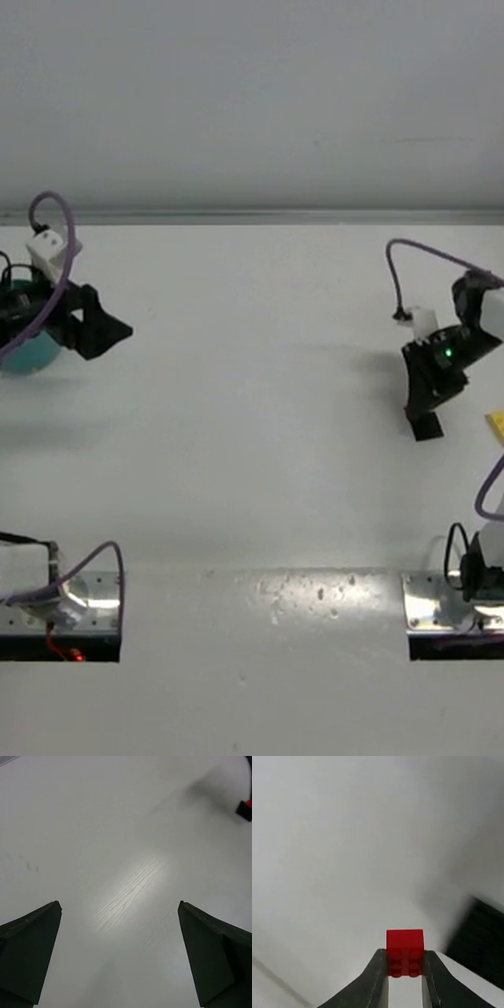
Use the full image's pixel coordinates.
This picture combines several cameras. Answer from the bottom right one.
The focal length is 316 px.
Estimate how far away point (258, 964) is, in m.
0.340
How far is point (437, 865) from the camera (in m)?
0.165
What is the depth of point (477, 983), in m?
0.199
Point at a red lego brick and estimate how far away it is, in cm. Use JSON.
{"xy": [406, 947], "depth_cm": 13.0}
